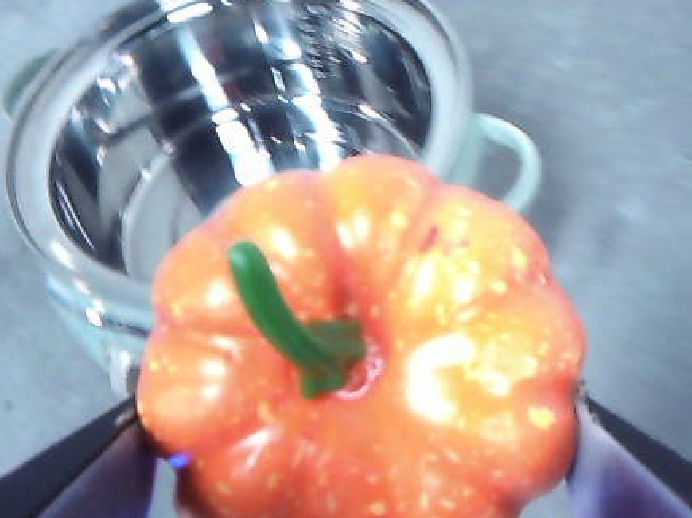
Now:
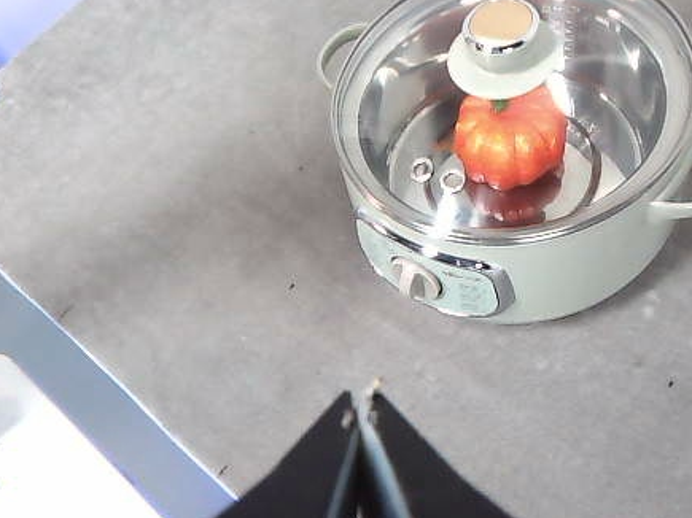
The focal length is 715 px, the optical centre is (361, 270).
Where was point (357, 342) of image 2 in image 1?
hidden
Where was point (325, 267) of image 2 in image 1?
[54, 373]
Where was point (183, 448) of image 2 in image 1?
out of view
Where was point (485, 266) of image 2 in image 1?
hidden
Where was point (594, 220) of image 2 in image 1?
hidden
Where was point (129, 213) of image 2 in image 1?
out of view
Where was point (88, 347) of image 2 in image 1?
out of view
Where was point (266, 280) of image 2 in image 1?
out of view
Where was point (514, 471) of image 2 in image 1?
out of view
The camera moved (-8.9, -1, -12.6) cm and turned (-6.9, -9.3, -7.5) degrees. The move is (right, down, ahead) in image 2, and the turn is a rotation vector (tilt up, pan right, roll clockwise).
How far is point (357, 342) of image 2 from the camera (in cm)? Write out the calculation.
Match in image 1: hidden, so can't triangulate
Depth by eye ≈ 56.5 cm
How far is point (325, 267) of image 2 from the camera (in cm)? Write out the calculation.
Match in image 1: (54, 373)
Lens distortion: small
Corrected for the turn = (54, 373) rotated by (6.9, 9.3, 7.5) degrees = (180, 252)
Parallax in x = 180 - 325 = -145 px
Pixels from centre = 180 - 361 = -181 px
Depth = (focal length · move right - pixels from centre · move ahead) / parallax = (715 · (-8.9) - (-181) · (-12.6)) / (-145) = (-6363.5 - 2280.6) / (-145) = -8644.1 / (-145) = 59.6 cm
